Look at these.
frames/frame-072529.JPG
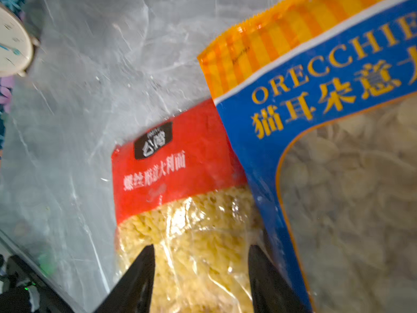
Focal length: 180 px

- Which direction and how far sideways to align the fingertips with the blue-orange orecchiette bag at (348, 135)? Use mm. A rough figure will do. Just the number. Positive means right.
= 78
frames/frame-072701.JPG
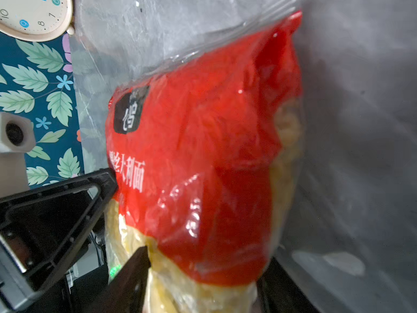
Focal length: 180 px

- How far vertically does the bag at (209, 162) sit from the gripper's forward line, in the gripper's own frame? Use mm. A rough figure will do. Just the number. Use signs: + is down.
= -54
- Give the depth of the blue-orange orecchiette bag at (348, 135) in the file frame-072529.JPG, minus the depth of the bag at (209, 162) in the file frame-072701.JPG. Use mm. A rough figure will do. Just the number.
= 27
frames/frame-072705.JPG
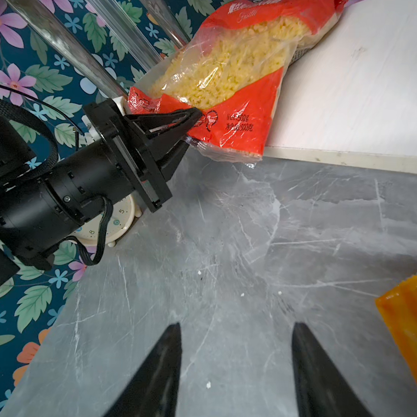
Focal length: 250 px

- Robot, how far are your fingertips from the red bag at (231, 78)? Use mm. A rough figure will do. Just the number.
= 236
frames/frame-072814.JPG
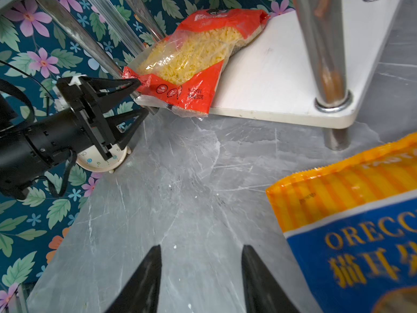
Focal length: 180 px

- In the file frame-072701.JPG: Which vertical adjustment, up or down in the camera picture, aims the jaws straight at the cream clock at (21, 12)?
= up
